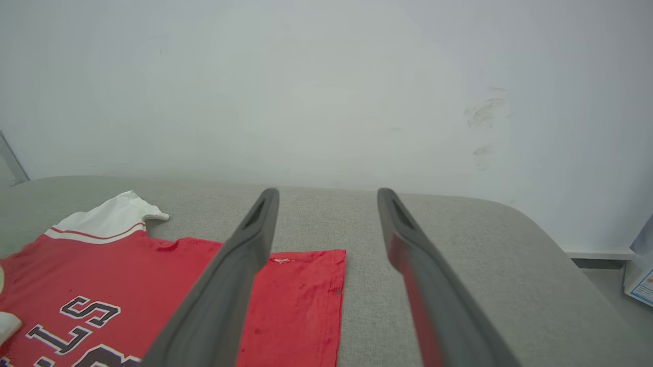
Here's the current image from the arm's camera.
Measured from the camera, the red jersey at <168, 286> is 27.6 centimeters away.
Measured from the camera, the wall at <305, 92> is 58.5 centimeters away.
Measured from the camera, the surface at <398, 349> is 22.0 centimeters away.
